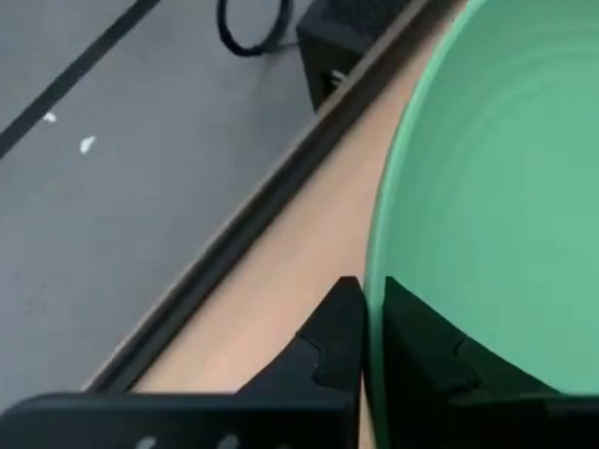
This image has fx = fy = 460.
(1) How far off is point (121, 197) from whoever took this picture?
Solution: Somewhere near 134.7 cm.
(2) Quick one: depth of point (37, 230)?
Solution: Roughly 136.2 cm from the viewpoint.
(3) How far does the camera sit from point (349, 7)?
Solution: Looks like 73.6 cm.
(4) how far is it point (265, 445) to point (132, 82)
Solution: Somewhere around 159.1 cm.
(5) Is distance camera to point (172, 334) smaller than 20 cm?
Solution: Nope.
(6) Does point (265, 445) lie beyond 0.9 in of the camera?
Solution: Yep.
